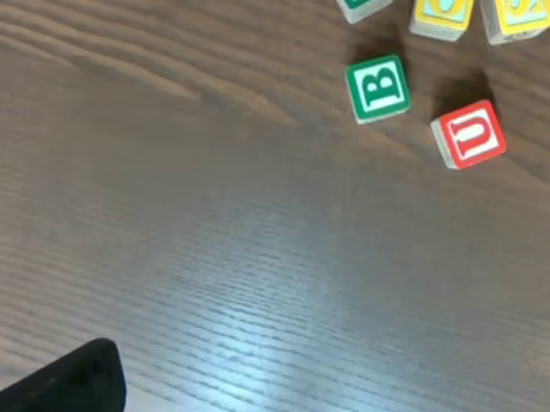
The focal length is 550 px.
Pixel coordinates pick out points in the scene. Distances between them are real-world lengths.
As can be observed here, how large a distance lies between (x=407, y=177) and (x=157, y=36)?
170 mm

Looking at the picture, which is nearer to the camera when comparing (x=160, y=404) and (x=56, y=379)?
(x=56, y=379)

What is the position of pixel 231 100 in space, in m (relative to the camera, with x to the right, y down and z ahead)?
(-0.025, -0.063, 0.330)

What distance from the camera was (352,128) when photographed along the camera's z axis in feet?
1.053

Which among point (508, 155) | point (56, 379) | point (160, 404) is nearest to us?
point (56, 379)

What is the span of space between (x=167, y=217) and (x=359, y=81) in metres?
0.141

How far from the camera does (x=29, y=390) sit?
8.1cm

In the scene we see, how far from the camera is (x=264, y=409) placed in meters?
0.343

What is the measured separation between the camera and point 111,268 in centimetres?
34.8

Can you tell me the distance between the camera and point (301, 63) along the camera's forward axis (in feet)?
1.056

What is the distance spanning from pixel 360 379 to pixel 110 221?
0.178 metres

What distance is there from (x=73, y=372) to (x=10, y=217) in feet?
0.967

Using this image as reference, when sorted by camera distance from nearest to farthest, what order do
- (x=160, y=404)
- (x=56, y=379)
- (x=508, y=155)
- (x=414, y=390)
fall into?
(x=56, y=379)
(x=508, y=155)
(x=414, y=390)
(x=160, y=404)

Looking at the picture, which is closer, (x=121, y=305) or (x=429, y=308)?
(x=429, y=308)

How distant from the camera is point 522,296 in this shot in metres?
0.315

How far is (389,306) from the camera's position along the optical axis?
1.073 feet

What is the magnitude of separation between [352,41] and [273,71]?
50mm

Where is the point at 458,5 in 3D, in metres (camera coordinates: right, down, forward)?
(0.098, -0.108, 0.278)

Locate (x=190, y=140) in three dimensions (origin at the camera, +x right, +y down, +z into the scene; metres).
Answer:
(-0.048, -0.039, 0.335)

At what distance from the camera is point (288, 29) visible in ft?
1.055

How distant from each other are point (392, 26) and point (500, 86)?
7.4cm

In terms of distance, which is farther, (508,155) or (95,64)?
(95,64)

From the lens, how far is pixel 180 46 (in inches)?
13.03
